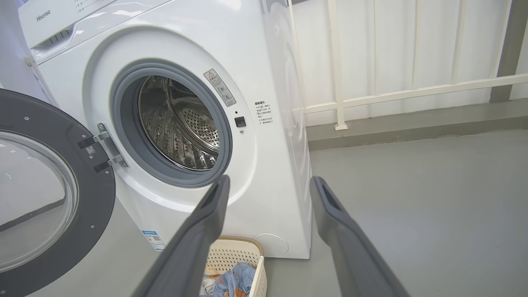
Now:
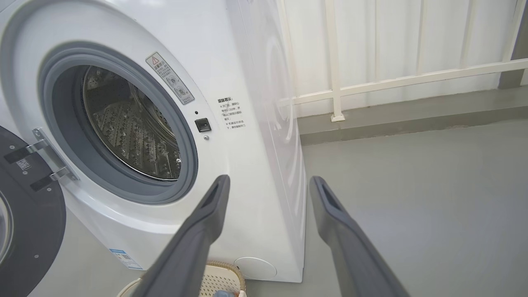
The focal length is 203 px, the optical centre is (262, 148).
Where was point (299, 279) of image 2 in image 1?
[307, 256]
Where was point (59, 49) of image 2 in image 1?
[135, 63]
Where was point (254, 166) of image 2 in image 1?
[277, 152]
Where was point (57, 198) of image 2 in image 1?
[112, 179]
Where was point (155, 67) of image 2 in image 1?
[210, 79]
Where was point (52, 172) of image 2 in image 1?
[108, 159]
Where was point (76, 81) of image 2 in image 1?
[138, 87]
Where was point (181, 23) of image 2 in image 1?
[235, 51]
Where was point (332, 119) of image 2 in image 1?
[336, 127]
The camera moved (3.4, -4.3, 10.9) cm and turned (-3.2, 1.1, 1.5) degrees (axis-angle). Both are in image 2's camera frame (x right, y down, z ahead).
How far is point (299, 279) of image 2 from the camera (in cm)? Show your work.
Match in image 1: (307, 256)
Lens distortion: small
Corrected for the turn = (307, 256) rotated by (3.2, -1.1, -1.5) degrees = (304, 240)
Disparity in y = 240 - 279 = -39 px
Pixels from centre = 240 - 148 = 92 px
Depth = (focal length * move down - pixels from centre * move ahead) / disparity = (203 * (-4.3) - 92 * 10.9) / (-39) = (-872.9 - 1002.8) / (-39) = -1875.7 / (-39) = 48.1 cm
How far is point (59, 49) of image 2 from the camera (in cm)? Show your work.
Match in image 1: (135, 63)
Lens distortion: too large to triangulate
Depth: about 29.8 cm
